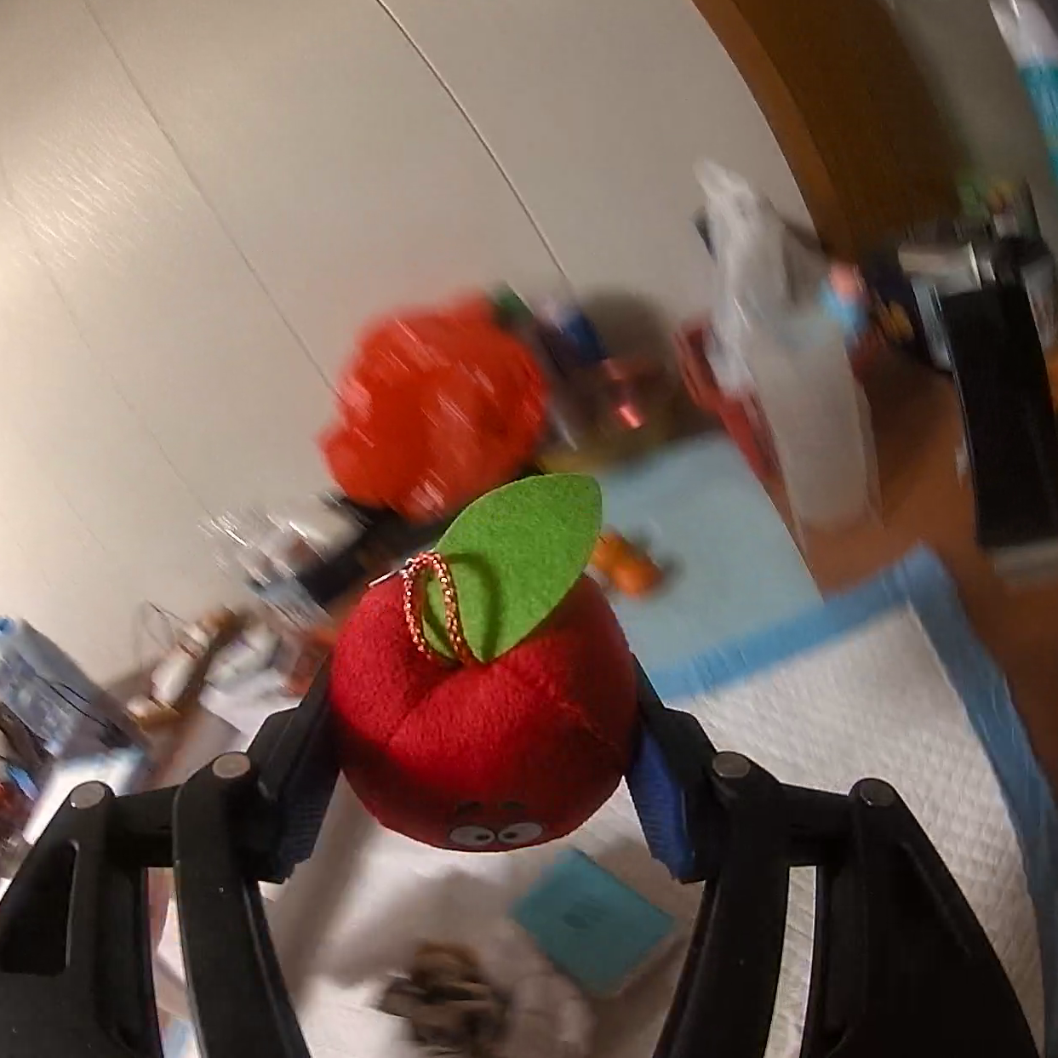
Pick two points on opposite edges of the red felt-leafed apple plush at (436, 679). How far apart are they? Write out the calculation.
Physical size ≈ 5.8 cm
Endpoints: (331, 701), (625, 642)
Size in pixels = √((625 − 331)² + (701 − 642)²) = 300 px
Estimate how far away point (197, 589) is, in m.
1.062
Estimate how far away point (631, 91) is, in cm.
50.0
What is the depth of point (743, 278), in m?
0.362
